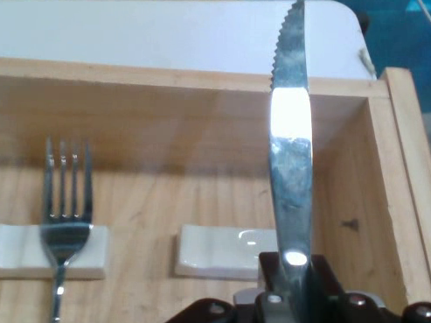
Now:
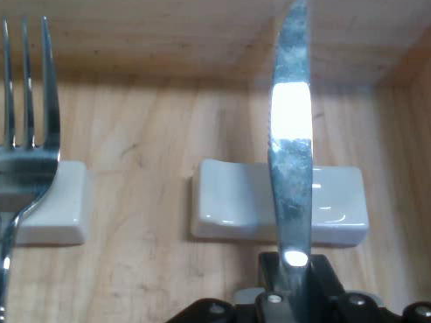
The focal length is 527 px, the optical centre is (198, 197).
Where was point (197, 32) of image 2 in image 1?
[181, 141]
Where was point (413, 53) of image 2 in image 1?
[324, 154]
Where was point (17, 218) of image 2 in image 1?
[66, 262]
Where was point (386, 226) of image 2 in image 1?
hidden
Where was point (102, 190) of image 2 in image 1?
[118, 243]
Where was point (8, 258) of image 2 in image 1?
[61, 288]
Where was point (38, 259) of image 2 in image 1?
[76, 288]
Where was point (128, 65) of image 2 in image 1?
[136, 159]
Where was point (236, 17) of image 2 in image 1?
[205, 134]
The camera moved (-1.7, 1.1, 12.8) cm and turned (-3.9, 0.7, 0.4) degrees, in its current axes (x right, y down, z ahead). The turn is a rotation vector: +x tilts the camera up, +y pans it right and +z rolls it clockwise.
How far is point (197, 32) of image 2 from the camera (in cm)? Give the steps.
Match in image 1: (181, 141)
Lens distortion: small
Corrected for the turn = (181, 141) rotated by (3.9, -0.7, -0.4) degrees = (174, 105)
Shift in y = 105 - 32 = 73 px
Pixels from centre = 105 - 197 = -92 px
Depth = (focal length * move down - pixels from centre * move ahead) / shift = (527 * 1.1 - (-92) * 12.8) / 73 = (579.7 - (-1177.6)) / 73 = 1757.3 / 73 = 24.1 cm
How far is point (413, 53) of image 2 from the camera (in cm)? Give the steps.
Match in image 1: (324, 154)
Lens distortion: small
Corrected for the turn = (324, 154) rotated by (3.9, -0.7, -0.4) degrees = (318, 117)
Shift in x = 318 - 413 = -95 px
Pixels from centre = 318 - 198 = 120 px
Depth = (focal length * move right - pixels from centre * move ahead) / shift = (527 * (-1.7) - 120 * 12.8) / (-95) = (-895.9 - 1536) / (-95) = -2431.9 / (-95) = 25.6 cm
